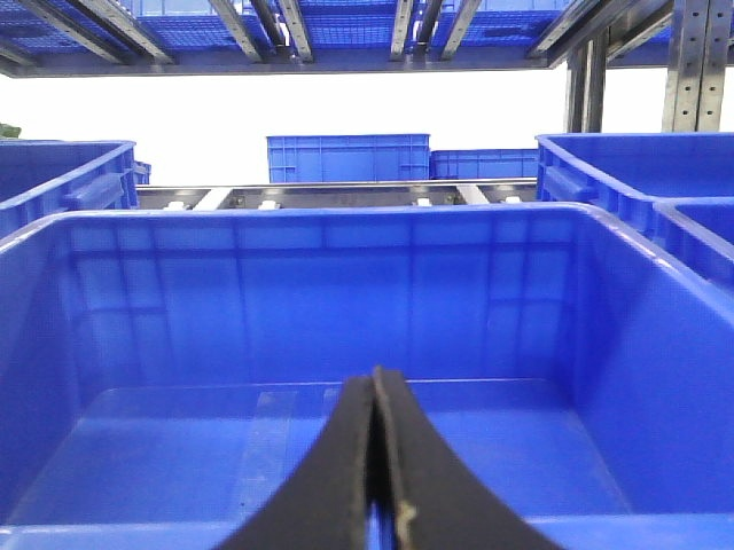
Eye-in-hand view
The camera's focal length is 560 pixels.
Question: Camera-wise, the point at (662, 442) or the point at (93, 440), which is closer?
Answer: the point at (662, 442)

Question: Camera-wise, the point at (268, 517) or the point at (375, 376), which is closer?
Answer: the point at (268, 517)

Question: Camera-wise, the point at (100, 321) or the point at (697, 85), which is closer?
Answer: the point at (100, 321)

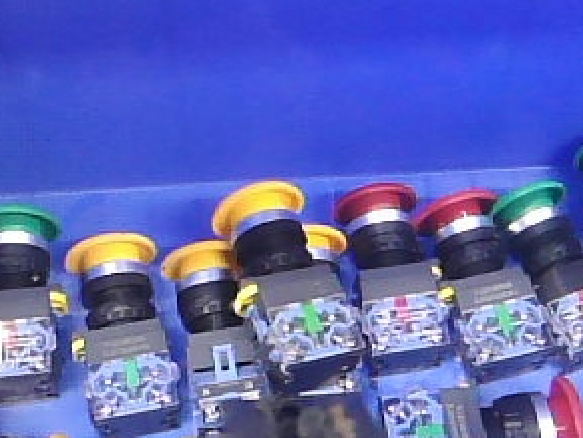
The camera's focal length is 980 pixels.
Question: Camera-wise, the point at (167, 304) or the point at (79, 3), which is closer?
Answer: the point at (79, 3)

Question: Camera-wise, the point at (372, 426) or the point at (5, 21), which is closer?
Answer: the point at (372, 426)

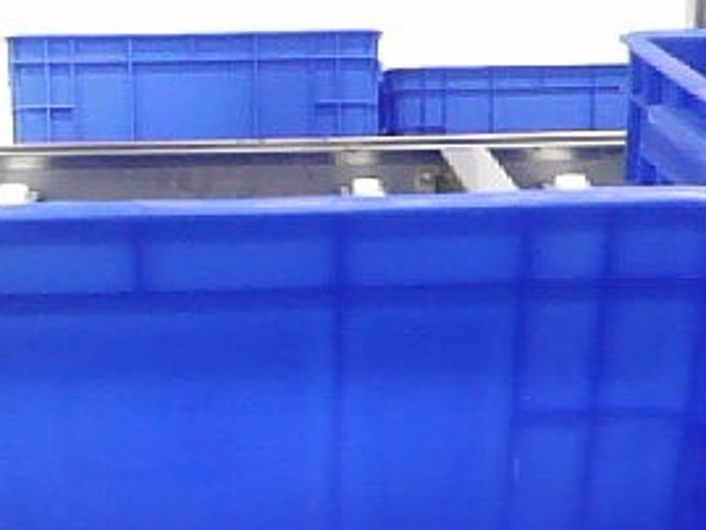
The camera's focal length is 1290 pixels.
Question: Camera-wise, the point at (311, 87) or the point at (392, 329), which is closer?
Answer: the point at (392, 329)

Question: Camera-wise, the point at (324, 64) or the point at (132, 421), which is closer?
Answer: the point at (132, 421)

